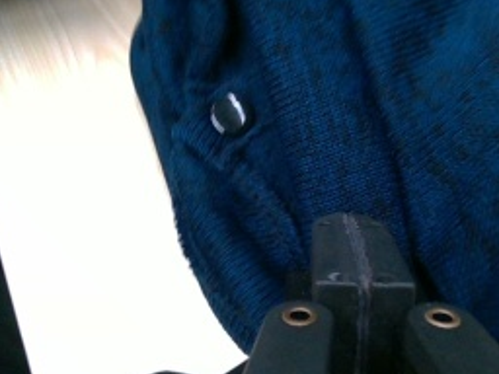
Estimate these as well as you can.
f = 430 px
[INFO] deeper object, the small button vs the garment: small button
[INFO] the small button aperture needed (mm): 13
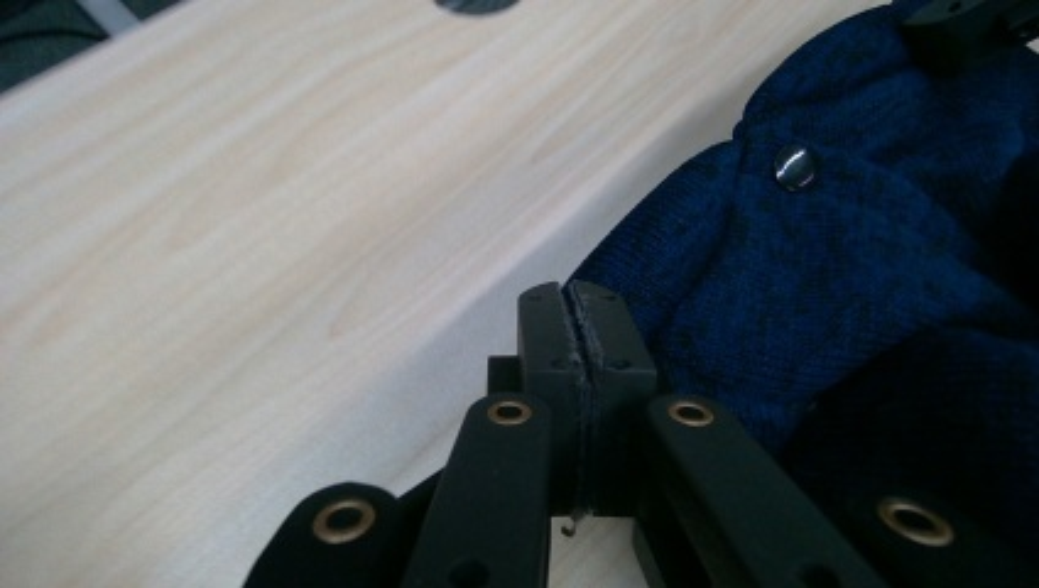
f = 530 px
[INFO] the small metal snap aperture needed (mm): 10
